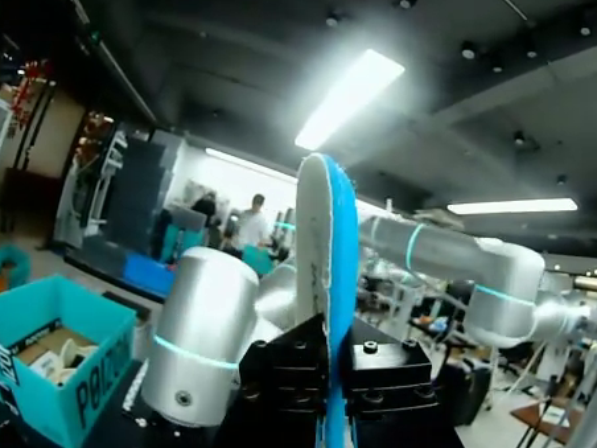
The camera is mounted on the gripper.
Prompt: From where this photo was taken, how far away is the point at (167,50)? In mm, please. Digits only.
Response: 2800

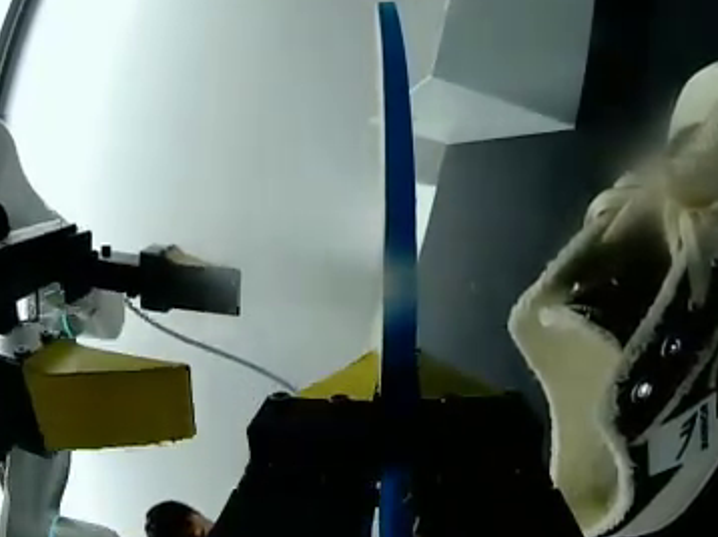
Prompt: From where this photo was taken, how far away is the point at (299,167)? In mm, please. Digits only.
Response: 1497

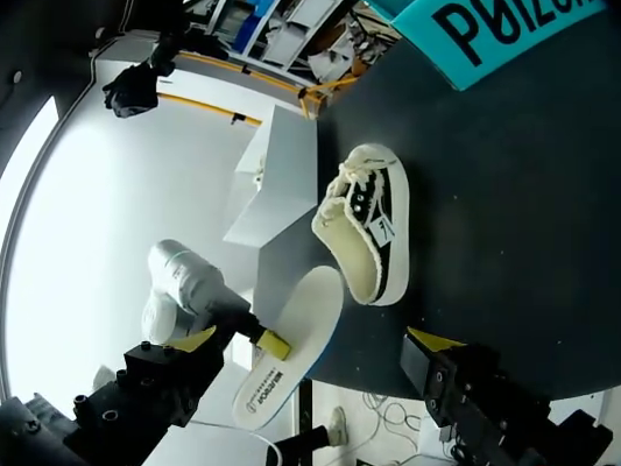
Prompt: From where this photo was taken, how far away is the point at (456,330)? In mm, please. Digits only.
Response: 229

